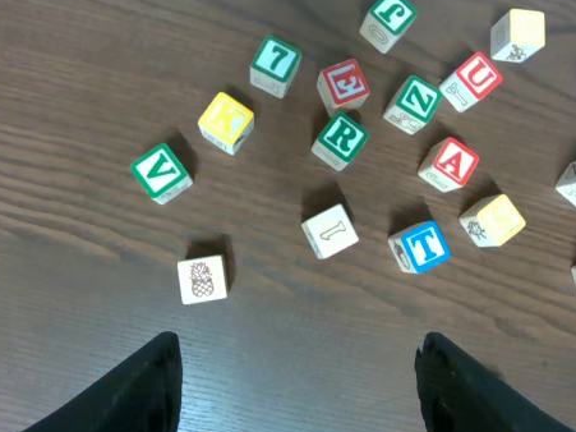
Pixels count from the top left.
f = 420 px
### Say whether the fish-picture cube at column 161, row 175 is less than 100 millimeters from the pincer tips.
no

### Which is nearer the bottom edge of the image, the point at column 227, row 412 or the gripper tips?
the point at column 227, row 412

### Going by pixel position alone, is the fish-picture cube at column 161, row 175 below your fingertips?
no

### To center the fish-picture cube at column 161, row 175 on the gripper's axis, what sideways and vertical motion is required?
9.4 centimeters left, 3.4 centimeters down

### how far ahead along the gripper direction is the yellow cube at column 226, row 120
22.6 centimeters

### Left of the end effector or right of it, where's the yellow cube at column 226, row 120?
left

